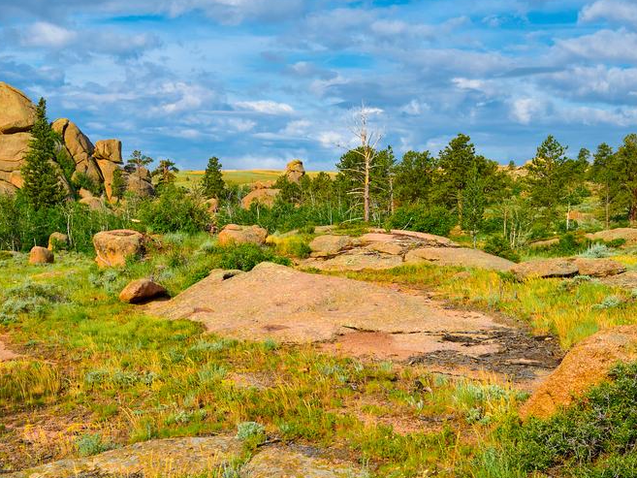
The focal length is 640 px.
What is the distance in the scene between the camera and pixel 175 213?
63528mm

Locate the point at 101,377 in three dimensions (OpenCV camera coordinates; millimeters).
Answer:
(-4339, 2766, 12408)

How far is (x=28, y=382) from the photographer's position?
1220 centimetres

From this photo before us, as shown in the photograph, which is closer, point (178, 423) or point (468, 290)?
point (178, 423)

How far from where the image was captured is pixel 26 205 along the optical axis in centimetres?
7589

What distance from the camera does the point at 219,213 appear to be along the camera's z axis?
7901 cm

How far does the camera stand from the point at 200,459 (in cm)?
825

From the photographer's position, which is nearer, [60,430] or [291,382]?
[60,430]

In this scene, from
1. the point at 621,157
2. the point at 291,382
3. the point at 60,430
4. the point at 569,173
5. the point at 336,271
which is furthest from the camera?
the point at 569,173

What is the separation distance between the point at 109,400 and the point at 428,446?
5770 mm

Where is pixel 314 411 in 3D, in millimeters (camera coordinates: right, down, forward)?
(-88, 2678, 9907)

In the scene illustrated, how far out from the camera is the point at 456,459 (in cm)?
791

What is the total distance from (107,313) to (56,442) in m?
11.4

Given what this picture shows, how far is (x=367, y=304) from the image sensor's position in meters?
18.7

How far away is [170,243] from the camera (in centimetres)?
3747

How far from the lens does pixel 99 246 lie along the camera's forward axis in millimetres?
34629

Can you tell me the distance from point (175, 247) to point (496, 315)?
22592mm

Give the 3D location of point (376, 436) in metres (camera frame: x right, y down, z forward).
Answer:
(0.77, 2.71, 8.82)

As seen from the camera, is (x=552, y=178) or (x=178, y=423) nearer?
(x=178, y=423)

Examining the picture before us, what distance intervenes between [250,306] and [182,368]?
6.04m

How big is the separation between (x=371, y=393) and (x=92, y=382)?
5.41 meters

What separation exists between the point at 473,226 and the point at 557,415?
146 ft

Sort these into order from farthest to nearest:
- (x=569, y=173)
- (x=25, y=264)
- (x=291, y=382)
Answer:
(x=569, y=173), (x=25, y=264), (x=291, y=382)
